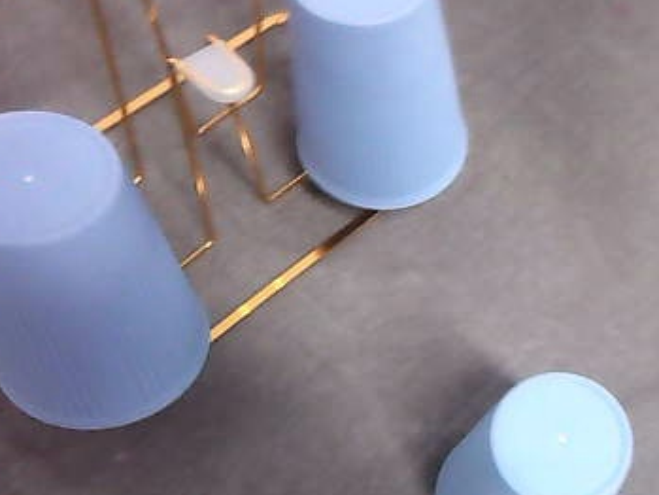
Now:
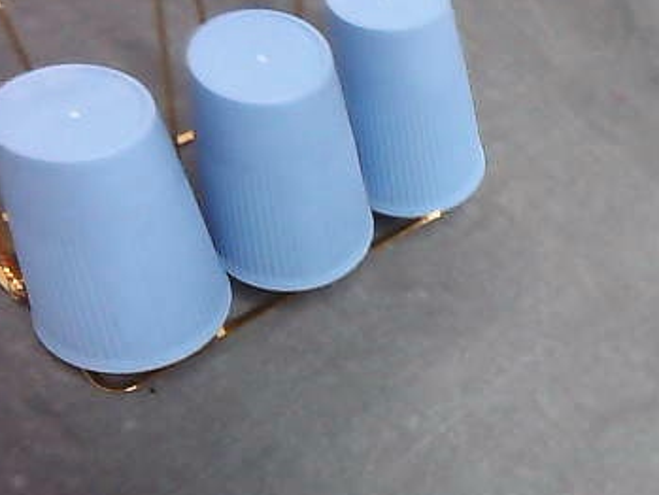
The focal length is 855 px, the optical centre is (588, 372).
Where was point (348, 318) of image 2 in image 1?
[338, 312]
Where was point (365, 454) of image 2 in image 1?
[369, 468]
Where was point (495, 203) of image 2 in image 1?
[487, 159]
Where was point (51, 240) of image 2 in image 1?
[11, 320]
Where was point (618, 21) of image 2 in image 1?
out of view
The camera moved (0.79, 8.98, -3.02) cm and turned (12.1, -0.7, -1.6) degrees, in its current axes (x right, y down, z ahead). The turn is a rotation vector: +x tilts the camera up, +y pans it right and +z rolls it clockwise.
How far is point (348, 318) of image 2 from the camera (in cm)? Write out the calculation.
Match in image 1: (338, 312)
Lens distortion: small
Without the rotation = (338, 312) rotated by (-12.1, 0.7, 1.6) degrees = (347, 486)
Shift in y = 486 - 318 = 168 px
Pixels from centre = 486 - 372 = 114 px
Depth = (focal length * move down - pixels from centre * move ahead) / shift = (855 * 8.98 - 114 * (-3.02)) / 168 = (7677.9 - (-344.28)) / 168 = 8022.18 / 168 = 47.8 cm
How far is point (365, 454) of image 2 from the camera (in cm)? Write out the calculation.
Match in image 1: (369, 468)
Lens distortion: small
Without the rotation = (369, 468) rotated by (-12.1, 0.7, 1.6) degrees = (365, 651)
Shift in y = 651 - 454 = 197 px
Pixels from centre = 651 - 372 = 279 px
Depth = (focal length * move down - pixels from centre * move ahead) / shift = (855 * 8.98 - 279 * (-3.02)) / 197 = (7677.9 - (-842.58)) / 197 = 8520.48 / 197 = 43.3 cm
